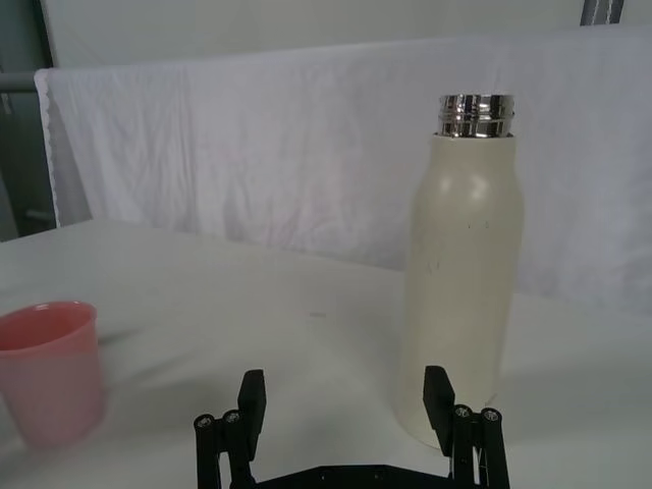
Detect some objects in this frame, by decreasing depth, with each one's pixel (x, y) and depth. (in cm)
1. white cloth: [325, 151]; 63.6 cm
2. pink plastic cup: [51, 379]; 25.5 cm
3. cream metal bottle: [468, 211]; 21.8 cm

